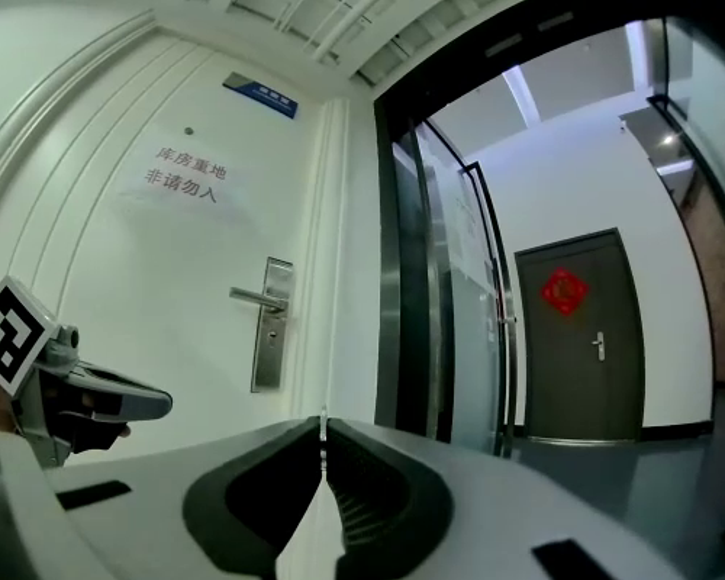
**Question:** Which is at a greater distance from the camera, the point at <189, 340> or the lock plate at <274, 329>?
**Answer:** The lock plate at <274, 329>.

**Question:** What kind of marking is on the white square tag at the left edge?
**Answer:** A black-and-white blocky code pattern

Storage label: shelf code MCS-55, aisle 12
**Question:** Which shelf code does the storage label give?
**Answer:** The shelf code is MCS-55.

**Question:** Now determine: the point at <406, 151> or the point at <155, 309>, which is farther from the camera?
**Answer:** The point at <406, 151>.

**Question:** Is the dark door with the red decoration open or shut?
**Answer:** Shut

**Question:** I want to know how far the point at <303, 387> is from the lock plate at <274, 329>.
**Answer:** 15.8 centimeters.

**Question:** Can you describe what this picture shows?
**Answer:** A gripper is in front of a white door with a Chinese notice on it, beside a glass doorway leading to an area with a dark door bearing a red diamond decoration.

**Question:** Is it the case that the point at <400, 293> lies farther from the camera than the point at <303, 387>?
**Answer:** Yes.

